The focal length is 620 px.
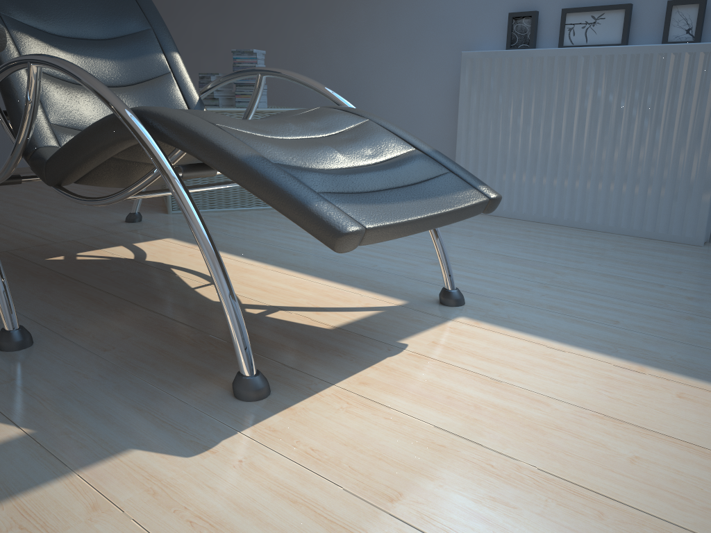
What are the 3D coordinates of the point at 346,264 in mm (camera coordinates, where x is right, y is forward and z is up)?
(-31, 2189, 6)

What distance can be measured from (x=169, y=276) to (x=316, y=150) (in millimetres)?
831

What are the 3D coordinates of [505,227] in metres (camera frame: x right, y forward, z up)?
(0.70, 2.86, 0.18)

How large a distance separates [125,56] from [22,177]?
1.82 feet

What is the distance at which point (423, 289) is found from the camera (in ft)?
6.30

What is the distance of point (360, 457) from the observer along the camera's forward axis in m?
1.02

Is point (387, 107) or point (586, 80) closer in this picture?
point (586, 80)

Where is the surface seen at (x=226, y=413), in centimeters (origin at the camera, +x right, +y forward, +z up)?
(-24, 116, -28)

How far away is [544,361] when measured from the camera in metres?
1.41

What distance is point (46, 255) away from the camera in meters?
2.25

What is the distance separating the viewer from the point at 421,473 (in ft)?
3.23

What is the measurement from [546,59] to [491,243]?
0.94m

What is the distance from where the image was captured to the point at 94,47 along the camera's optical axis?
2.13 m

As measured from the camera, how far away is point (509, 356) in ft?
4.71

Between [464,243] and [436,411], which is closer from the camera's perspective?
[436,411]

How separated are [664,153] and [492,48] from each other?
1.01 m

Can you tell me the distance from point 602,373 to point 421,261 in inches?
38.1

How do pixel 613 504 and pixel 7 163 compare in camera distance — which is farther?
pixel 7 163

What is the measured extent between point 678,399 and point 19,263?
6.73 feet

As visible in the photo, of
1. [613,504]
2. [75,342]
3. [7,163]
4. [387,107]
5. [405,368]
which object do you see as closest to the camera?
[613,504]

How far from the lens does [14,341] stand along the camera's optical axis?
142 centimetres

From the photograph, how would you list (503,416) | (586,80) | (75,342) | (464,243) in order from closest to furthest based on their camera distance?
(503,416) < (75,342) < (464,243) < (586,80)

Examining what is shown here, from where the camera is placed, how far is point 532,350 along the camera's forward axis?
58.0 inches
